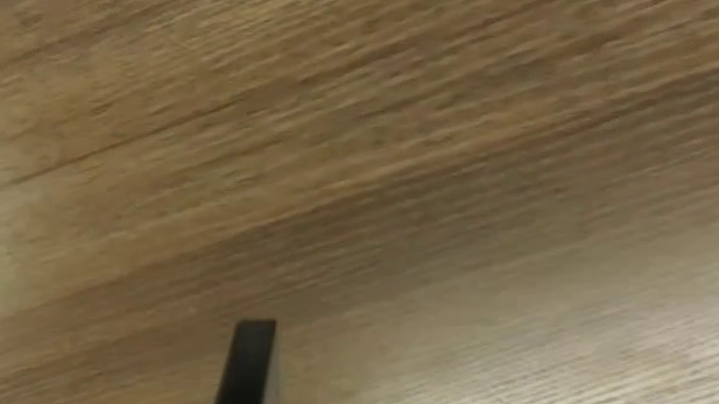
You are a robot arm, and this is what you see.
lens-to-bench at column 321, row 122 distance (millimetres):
288
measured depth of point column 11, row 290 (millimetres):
314
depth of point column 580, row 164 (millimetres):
294
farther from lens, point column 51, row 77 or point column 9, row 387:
point column 9, row 387
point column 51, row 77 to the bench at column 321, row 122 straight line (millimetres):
88
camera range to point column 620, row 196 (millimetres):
299
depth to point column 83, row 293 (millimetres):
314
